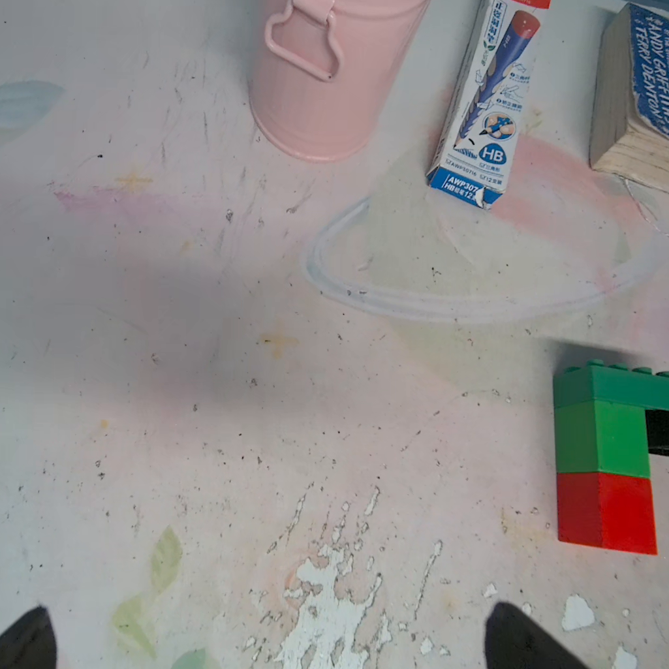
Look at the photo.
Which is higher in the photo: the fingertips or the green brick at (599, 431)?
The green brick at (599, 431) is higher in the photo.
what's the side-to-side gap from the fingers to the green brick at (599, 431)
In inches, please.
7in right, more or less.
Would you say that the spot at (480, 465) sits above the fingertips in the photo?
Yes.
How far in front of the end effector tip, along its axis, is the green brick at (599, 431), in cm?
Approximately 15cm.
